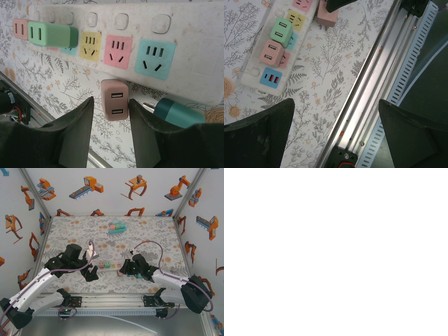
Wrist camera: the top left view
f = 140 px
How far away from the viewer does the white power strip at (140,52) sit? 13.7 centimeters
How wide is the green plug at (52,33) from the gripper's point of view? 2.5 centimeters
